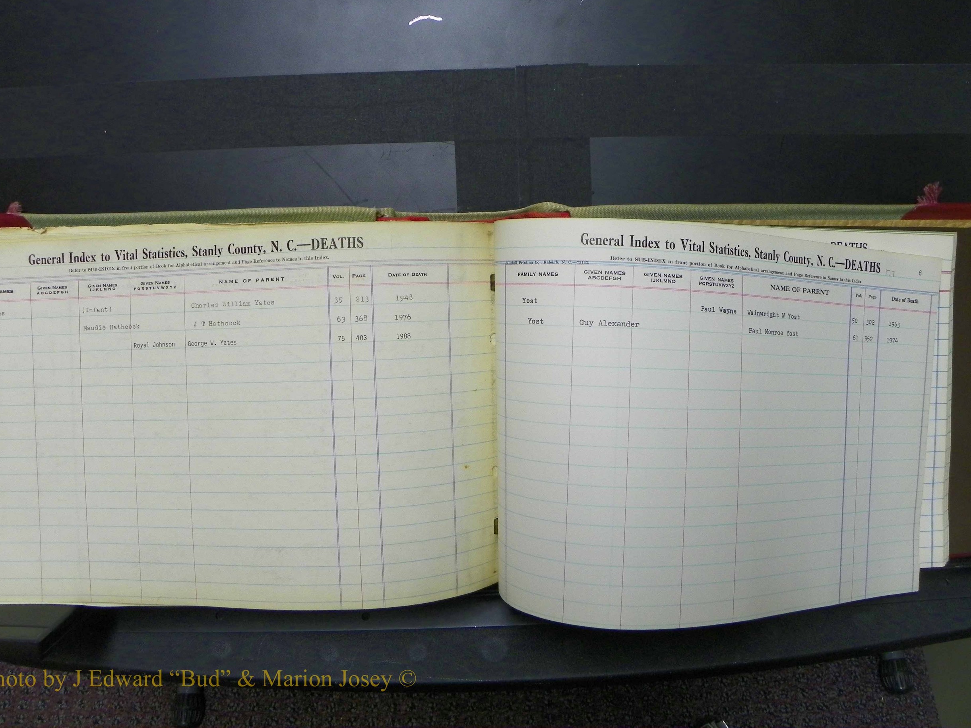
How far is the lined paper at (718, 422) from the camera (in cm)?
50.0
